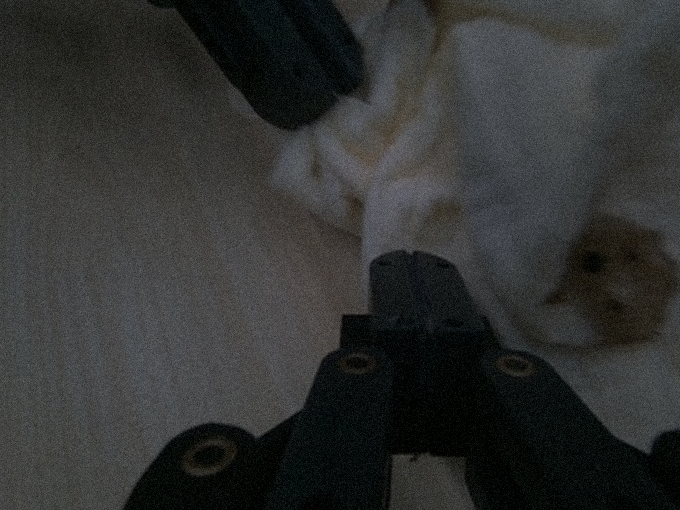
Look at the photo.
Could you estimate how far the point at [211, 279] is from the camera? 5.6in
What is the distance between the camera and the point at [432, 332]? 2.8in
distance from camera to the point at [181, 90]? 7.4in
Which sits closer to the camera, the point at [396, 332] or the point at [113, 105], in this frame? the point at [396, 332]
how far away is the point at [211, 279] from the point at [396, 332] 3.3in
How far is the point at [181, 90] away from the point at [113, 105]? 1.1in
